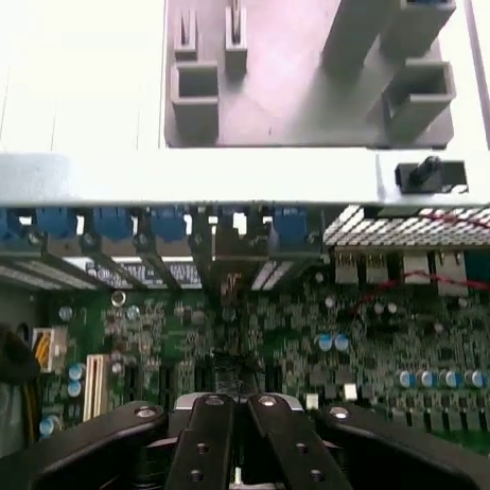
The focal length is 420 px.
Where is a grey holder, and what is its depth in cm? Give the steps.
Position in the image: (420, 91)
Opposite edges: (392, 81), (438, 115)
Size in pixels = √((438 - 392)² + (115 - 81)²) = 57 px
Real size ≈ 3.8 cm
Depth = focal length · real size / size in pixels = 420 · 3.8 / 57 = 28.0 cm
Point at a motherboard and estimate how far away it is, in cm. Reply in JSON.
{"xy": [441, 362], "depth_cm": 24.5}
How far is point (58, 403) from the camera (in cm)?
24.2
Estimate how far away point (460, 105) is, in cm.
31.0
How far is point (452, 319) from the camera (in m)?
0.251
